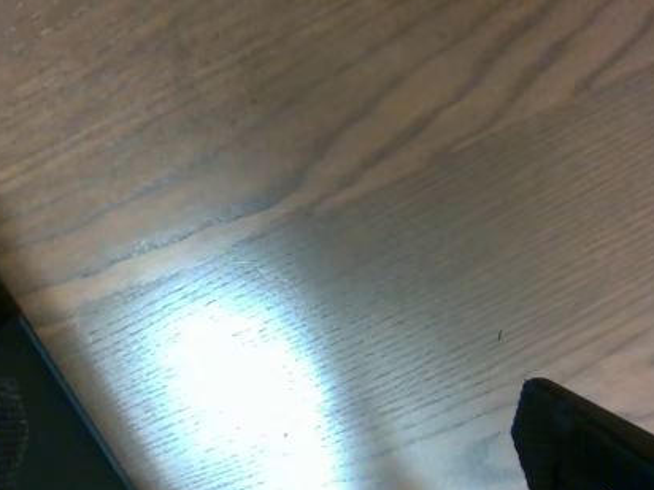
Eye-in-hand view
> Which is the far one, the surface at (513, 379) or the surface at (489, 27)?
The surface at (513, 379).
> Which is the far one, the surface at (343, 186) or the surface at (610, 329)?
The surface at (610, 329).
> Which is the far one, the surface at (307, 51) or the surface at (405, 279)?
The surface at (405, 279).
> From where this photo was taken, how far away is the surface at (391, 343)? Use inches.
Approx. 12 in.
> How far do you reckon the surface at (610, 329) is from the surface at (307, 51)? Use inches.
Approx. 9 in.
